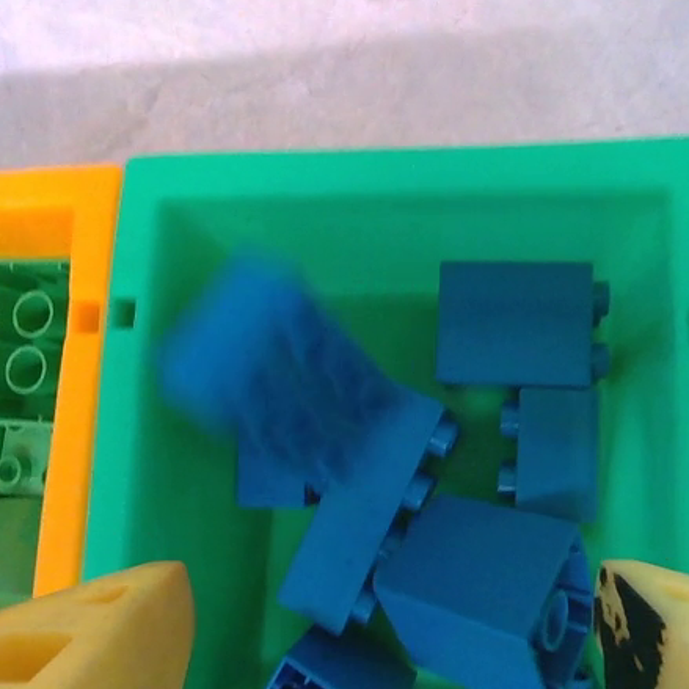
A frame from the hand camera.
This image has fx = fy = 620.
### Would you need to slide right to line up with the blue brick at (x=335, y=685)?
no

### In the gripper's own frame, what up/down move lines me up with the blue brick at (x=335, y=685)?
5.9 centimeters down

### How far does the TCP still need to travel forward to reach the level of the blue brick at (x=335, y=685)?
about 2.7 centimeters

